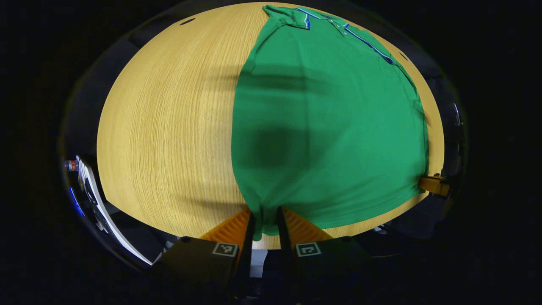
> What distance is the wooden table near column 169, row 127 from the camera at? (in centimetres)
12
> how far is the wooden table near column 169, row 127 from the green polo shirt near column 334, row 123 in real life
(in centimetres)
18
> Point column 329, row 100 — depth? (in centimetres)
13
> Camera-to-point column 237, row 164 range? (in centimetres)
13
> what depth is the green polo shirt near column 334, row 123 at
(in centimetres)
13
